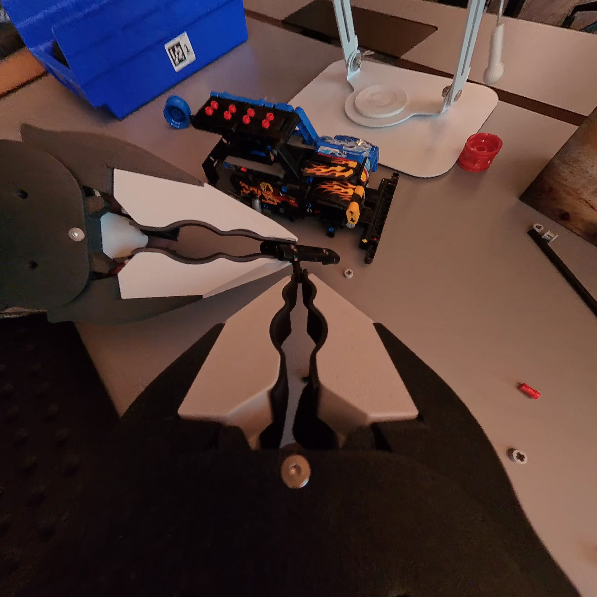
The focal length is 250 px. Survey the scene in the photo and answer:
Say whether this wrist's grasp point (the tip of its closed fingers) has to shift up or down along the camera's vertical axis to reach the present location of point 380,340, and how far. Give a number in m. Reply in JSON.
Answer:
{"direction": "down", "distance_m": 0.029}

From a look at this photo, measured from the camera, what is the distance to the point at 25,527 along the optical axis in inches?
6.05

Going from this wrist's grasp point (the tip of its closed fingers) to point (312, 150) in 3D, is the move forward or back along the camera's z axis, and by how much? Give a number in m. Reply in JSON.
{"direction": "forward", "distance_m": 0.059}

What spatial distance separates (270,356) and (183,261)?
0.293 ft

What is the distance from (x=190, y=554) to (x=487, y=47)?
548mm

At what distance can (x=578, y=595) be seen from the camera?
40 mm

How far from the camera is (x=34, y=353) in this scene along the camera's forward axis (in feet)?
0.674

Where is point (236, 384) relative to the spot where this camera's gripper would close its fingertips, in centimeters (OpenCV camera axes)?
(-1.8, 3.9, -8.2)

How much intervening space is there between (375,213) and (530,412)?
18.0 centimetres

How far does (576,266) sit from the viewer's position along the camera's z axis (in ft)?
0.648

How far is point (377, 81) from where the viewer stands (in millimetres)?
324

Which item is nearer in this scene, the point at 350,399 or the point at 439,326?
the point at 350,399

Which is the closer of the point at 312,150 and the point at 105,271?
the point at 105,271

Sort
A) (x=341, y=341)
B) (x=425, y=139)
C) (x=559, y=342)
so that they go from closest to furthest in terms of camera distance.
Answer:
(x=341, y=341), (x=559, y=342), (x=425, y=139)

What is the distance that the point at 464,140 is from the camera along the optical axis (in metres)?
0.266

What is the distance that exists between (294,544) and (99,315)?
141 mm

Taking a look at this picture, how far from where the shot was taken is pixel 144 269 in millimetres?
133

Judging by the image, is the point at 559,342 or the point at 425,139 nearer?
the point at 559,342

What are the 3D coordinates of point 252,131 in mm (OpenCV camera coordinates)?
(-34, -124, 186)

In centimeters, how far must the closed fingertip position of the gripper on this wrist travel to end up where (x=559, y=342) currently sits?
19.1

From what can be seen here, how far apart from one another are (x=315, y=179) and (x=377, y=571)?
210 mm

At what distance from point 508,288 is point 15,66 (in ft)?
2.709

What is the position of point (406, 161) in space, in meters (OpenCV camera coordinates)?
(0.114, -0.144, 0.264)

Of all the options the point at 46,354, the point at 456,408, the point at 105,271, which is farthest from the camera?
the point at 46,354

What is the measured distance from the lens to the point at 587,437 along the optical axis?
15.3cm

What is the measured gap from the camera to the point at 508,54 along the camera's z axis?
32.2cm

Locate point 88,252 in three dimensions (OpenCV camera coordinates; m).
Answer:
(-0.101, -0.022, 0.120)
